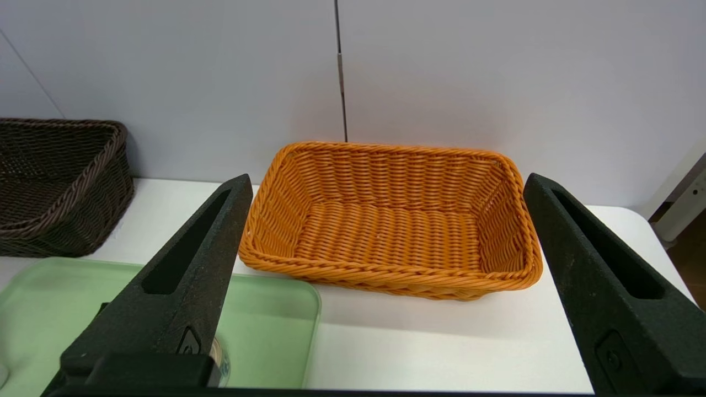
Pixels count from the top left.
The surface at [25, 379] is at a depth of 0.36 meters.
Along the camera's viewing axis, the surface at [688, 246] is 0.78 meters out.
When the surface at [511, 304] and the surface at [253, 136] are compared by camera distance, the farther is the surface at [253, 136].
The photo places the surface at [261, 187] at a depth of 0.42 meters.
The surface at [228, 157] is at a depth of 0.52 meters.
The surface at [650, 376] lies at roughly 0.06 meters from the camera.
